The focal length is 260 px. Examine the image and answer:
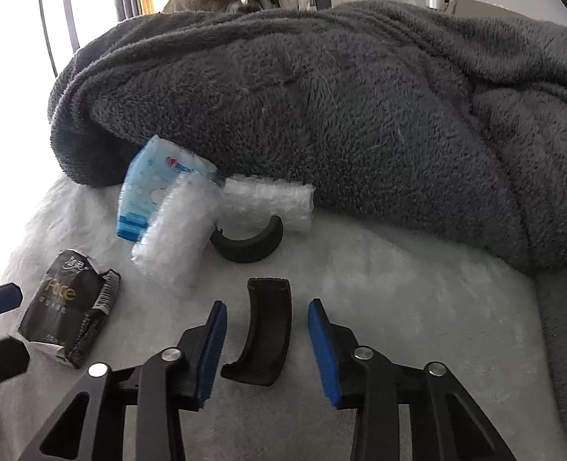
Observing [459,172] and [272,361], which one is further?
[459,172]

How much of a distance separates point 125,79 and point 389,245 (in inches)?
9.27

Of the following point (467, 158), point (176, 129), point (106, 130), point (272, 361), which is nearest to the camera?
point (272, 361)

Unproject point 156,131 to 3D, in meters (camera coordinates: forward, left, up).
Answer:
(0.160, 0.092, 0.074)

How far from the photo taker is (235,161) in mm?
170

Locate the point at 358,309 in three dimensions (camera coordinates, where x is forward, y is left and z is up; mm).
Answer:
(125, -40, -41)

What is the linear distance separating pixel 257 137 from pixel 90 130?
16.9 cm

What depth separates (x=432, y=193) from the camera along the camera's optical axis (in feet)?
0.46

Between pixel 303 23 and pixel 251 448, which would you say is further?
pixel 303 23

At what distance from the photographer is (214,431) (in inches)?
3.08

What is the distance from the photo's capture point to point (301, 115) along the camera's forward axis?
0.493ft

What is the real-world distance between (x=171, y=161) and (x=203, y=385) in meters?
0.13

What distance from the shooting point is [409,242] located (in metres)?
0.16

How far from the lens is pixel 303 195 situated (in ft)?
0.49

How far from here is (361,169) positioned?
14.9 cm

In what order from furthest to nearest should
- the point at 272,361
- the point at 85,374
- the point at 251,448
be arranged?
the point at 272,361 → the point at 251,448 → the point at 85,374

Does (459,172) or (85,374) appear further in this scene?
(459,172)

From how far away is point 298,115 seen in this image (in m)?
0.15

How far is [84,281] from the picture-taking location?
0.12 meters

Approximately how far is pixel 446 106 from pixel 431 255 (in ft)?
0.36

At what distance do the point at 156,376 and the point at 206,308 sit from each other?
0.07 metres

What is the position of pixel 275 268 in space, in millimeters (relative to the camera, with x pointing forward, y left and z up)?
(148, 4, -22)

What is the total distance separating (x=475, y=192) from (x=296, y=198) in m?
0.12
